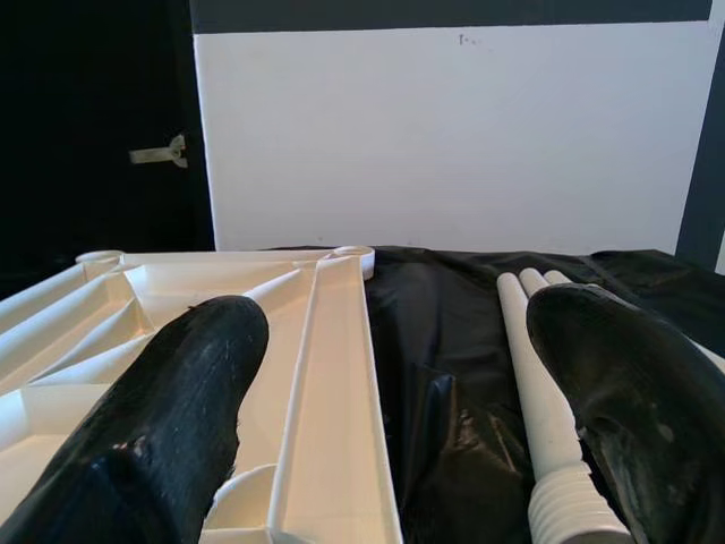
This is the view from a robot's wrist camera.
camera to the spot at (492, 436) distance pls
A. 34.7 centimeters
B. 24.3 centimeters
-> B
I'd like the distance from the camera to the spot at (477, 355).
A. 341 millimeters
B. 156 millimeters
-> A
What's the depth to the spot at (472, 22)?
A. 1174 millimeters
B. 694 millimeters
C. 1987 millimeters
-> B
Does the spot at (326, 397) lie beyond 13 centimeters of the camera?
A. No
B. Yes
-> B
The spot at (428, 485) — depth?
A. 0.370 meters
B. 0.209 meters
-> B
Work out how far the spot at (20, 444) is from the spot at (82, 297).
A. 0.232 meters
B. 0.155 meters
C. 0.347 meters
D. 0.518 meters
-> A
